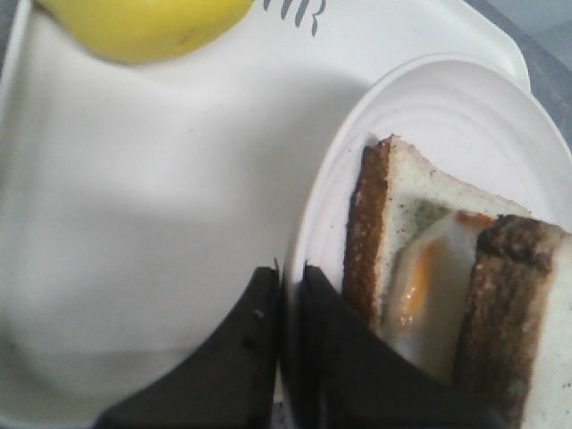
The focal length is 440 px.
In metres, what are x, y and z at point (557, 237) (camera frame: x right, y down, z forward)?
(0.075, 0.012, 0.123)

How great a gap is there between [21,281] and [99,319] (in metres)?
0.028

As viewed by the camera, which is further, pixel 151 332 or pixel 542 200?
pixel 542 200

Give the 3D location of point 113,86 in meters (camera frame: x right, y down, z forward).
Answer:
(-0.068, -0.043, 0.173)

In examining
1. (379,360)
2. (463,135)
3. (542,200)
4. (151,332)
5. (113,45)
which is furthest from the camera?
(542,200)

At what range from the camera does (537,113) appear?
198 millimetres

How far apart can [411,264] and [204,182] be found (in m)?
0.094

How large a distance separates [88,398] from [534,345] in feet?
0.455

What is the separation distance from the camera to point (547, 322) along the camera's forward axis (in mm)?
119

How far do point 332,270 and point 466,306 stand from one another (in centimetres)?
4.4

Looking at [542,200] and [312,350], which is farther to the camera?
[542,200]

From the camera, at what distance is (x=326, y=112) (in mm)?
245

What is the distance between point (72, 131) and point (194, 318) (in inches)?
3.36

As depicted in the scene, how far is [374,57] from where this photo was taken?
279mm

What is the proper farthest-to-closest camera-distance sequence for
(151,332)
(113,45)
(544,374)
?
(151,332), (113,45), (544,374)

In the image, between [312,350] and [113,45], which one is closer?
[312,350]

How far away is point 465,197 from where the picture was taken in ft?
0.548

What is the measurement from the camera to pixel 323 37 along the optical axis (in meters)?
0.254

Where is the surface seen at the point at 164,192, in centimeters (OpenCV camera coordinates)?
(-5.0, -0.1, 17.9)

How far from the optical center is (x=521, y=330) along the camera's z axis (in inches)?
4.74

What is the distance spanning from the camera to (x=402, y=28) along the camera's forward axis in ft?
0.995

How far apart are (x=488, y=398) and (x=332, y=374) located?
0.078 m

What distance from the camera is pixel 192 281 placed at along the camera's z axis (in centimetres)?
18.0
